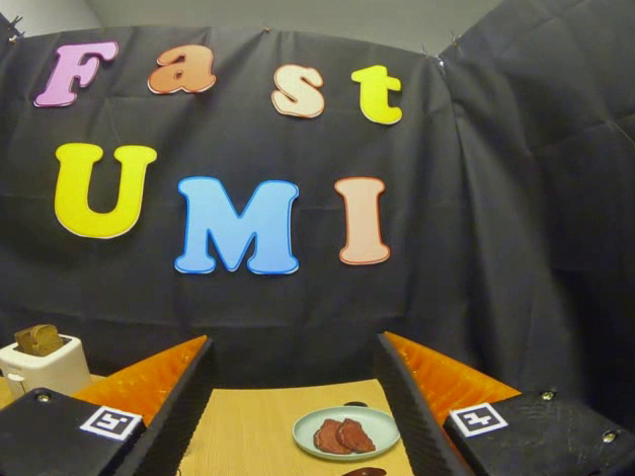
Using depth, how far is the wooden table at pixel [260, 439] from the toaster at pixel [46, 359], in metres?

Approx. 0.421 metres.

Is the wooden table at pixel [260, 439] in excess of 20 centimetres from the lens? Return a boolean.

True

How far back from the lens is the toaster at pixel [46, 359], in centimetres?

Approx. 38.8 centimetres.

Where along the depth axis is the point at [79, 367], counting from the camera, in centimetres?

Approx. 48.9 centimetres.

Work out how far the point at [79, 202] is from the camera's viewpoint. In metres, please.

Approx. 0.729 metres.

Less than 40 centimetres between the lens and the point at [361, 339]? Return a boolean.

False

